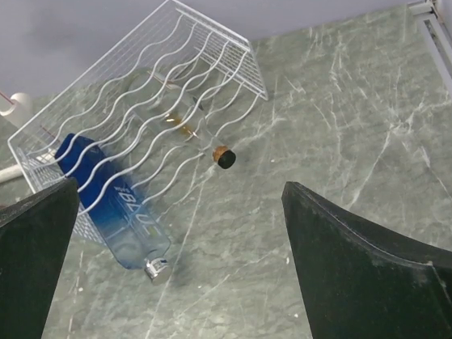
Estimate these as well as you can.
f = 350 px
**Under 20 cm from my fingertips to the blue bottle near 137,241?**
nope

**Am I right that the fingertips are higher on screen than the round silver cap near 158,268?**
Yep.

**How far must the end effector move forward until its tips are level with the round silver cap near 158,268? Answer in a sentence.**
Projected onto the approach axis, the distance from the fingertips to the round silver cap near 158,268 comes to 9.2 cm.

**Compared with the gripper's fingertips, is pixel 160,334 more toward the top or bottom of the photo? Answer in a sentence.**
Pixel 160,334 is closer to the bottom edge than the gripper's fingertips.

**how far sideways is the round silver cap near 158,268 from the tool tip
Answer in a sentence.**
Measured left/right from the fingertips, the round silver cap near 158,268 sits 3.9 cm left.

